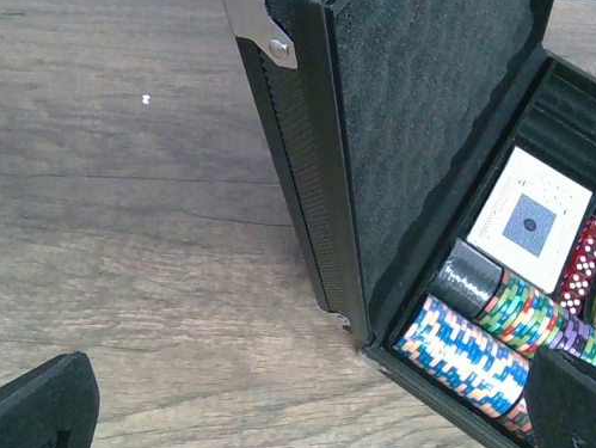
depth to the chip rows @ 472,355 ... 25.8 cm
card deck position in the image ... 532,218
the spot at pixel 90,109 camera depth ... 34.0 cm
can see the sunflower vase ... no
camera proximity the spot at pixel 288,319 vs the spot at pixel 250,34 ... the spot at pixel 250,34
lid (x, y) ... 424,98
